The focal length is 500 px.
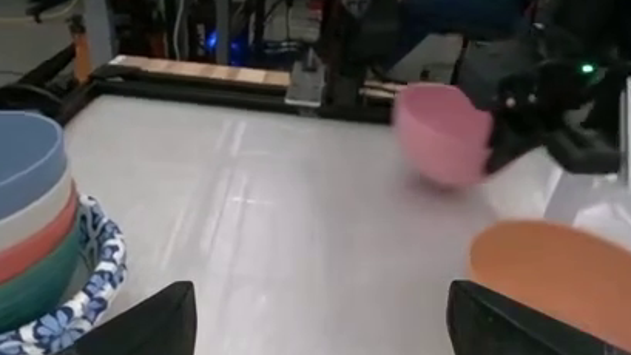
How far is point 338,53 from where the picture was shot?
0.71 meters

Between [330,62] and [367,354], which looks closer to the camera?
[367,354]

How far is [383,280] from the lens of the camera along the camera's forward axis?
456mm

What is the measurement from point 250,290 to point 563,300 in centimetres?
26.5

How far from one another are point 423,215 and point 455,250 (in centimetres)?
6.4

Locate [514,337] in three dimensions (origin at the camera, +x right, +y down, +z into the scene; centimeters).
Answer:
(3.2, 2.6, 8.1)

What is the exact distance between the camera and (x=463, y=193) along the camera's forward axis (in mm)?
614

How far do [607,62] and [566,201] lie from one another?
258 millimetres

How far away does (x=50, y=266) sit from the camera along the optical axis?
0.970ft

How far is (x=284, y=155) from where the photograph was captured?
644 mm

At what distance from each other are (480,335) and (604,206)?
62.7cm

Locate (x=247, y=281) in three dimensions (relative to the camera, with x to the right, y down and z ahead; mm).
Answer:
(-60, 92, 430)

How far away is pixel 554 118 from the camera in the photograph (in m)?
0.44

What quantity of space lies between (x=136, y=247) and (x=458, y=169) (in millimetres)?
335

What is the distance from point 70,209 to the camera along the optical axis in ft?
1.03

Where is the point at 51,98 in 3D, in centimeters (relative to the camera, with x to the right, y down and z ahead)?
(-34.1, -10.3, 62.6)

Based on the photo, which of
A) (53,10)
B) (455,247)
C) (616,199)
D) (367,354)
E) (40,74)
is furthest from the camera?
(53,10)

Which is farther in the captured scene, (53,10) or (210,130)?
(53,10)

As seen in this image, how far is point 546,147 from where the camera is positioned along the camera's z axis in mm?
442

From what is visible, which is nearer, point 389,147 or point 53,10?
point 389,147

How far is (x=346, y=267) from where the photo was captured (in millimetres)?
465

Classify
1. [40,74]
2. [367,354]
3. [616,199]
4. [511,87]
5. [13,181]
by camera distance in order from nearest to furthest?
[13,181] < [367,354] < [511,87] < [616,199] < [40,74]
